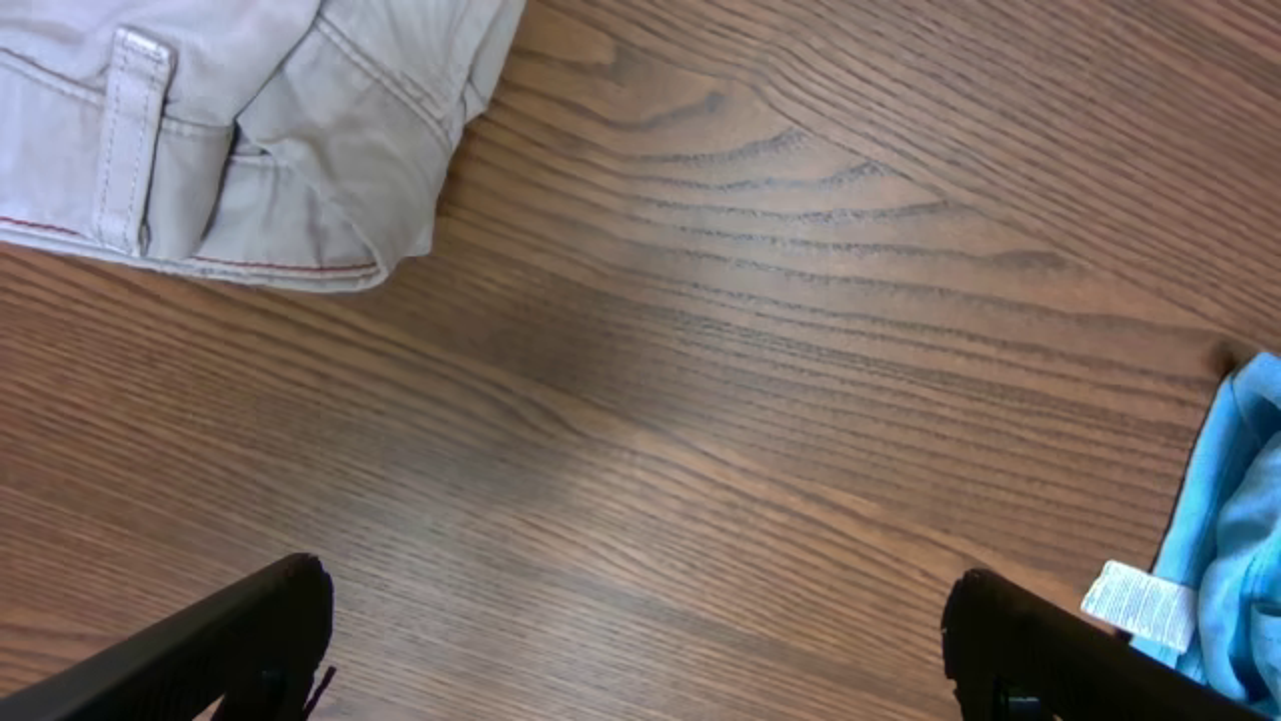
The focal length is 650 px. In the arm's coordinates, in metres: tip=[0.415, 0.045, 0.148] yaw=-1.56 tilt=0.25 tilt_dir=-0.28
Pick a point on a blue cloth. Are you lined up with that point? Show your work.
Blue cloth: at (1221, 549)
Where the gripper would land: (610, 364)
Error right in the picture ≈ 0.257 m
Error up in the picture ≈ -0.079 m
Picture right, in the arm's axes = (cos(yaw), sin(yaw)) = (cos(-1.56), sin(-1.56)) = (0.011, -1.000)
Picture up, in the arm's axes = (-sin(yaw), cos(yaw)) = (1.000, 0.011)
Move = error right × picture right + error up × picture up = 0.257 × (0.011, -1.000) + (-0.079) × (1.000, 0.011) = (-0.076, -0.258) m
New position = tip + move = (0.415, 0.045) + (-0.076, -0.258) = (0.339, -0.213) m
Distance to move = √((-0.076)² + (-0.258)²) = 0.269 m
Lined up (within 0.02 m)? 0.269 ≥ 0.02, so no
